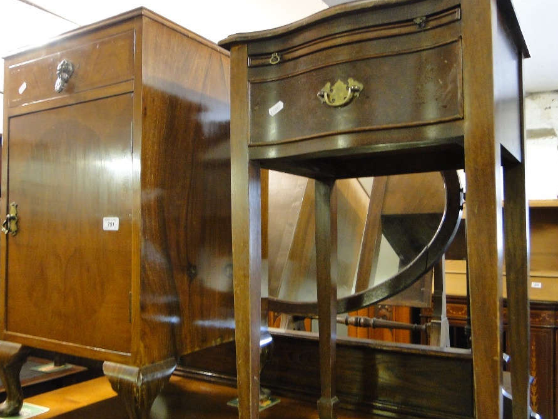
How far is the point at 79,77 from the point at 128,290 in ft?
1.73

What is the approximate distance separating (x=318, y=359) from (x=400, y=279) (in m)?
0.38

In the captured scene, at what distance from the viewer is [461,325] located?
9.20 feet

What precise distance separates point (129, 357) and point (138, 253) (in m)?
0.22

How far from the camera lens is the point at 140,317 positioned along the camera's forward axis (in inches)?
41.0

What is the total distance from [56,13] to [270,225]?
1427 millimetres

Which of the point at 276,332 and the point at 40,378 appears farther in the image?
the point at 40,378

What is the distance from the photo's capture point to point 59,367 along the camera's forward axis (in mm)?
2070

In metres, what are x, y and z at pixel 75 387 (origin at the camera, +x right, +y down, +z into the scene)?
(-0.67, 0.59, 1.60)

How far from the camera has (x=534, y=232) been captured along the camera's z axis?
3.15 metres

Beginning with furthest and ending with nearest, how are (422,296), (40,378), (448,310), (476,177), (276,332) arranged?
(448,310) > (422,296) > (40,378) > (276,332) > (476,177)

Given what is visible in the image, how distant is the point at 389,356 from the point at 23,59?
4.11ft

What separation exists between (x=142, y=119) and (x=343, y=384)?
0.88 meters

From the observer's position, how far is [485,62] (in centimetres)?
77

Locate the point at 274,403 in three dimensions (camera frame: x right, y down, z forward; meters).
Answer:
(-0.01, 0.56, 1.41)

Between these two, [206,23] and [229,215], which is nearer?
[229,215]

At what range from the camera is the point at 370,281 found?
2.12m

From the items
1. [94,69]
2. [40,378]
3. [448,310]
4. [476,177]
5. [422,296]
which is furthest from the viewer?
[448,310]

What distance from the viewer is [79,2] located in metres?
2.22

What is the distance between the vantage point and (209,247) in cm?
126

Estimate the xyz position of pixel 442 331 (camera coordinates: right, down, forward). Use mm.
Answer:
(561, 419, 1696)

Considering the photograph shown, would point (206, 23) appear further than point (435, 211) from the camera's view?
Yes

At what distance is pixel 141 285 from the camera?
1.05 meters
